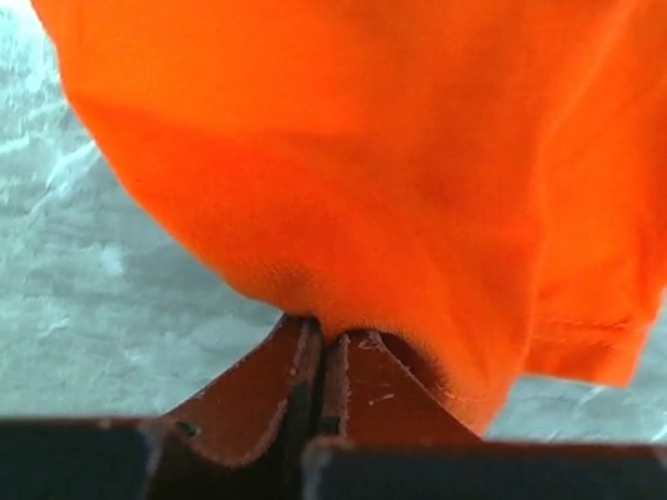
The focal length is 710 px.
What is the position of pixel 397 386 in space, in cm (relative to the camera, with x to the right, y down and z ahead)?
(0.8, 1.7, 9.2)

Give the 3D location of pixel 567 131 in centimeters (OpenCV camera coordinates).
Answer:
(5.5, -2.8, 16.3)

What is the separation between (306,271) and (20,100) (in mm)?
70

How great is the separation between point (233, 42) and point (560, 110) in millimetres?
73

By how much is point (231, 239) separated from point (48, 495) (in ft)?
0.42

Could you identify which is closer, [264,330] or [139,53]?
[139,53]

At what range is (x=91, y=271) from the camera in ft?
0.57

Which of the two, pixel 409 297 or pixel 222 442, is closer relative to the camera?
pixel 222 442

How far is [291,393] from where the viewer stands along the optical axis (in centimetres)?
9.0

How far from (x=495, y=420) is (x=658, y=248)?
7.6 cm

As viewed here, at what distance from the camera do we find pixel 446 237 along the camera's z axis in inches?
6.60

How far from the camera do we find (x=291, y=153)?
157 millimetres

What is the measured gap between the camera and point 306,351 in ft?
0.35

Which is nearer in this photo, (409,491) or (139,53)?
(409,491)

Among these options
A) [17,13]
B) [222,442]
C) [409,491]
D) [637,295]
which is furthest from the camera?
[637,295]

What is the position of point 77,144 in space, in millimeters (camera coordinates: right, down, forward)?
(-56, -23, 157)

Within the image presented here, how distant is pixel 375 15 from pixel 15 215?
93 millimetres

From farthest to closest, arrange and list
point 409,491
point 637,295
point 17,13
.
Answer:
point 637,295 > point 17,13 > point 409,491

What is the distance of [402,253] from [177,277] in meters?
0.06

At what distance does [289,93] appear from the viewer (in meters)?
0.15

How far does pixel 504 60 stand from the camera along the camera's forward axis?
0.496 ft

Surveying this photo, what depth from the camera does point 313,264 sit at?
0.16 metres

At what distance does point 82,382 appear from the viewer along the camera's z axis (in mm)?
192
